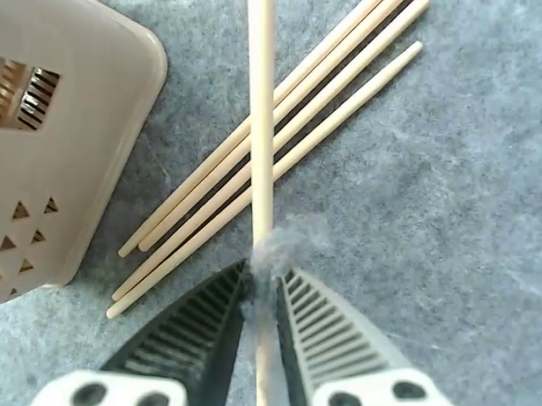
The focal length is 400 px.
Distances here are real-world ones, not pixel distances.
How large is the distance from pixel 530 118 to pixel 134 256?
0.185 meters

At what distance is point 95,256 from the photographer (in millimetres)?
210

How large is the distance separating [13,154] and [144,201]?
67 millimetres

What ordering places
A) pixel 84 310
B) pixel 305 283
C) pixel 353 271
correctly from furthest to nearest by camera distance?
pixel 84 310 > pixel 353 271 > pixel 305 283

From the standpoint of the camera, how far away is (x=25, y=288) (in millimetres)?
189

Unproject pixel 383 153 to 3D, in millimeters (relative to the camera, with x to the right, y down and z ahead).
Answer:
(47, -20, 165)

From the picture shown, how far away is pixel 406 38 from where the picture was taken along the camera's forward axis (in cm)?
15.8

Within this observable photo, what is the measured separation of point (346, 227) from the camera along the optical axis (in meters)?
0.173

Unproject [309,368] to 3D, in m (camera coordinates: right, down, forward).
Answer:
(0.008, 0.036, 0.086)

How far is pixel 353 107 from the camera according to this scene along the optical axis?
6.44 inches

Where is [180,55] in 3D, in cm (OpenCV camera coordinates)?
(-4.2, -6.8, 18.4)

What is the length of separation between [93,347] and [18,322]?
2.05 inches

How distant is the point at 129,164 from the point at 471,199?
0.510 feet

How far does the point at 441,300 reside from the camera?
16.6 centimetres

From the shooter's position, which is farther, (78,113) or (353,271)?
(353,271)

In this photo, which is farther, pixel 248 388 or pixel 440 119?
pixel 248 388

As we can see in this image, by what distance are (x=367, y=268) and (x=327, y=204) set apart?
3.3cm

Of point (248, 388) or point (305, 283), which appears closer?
point (305, 283)

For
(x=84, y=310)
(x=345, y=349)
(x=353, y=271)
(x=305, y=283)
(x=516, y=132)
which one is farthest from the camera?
(x=84, y=310)

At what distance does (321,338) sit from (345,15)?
5.12 inches

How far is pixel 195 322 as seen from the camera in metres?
0.101

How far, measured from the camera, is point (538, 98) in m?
0.149

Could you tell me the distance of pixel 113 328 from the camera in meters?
0.213
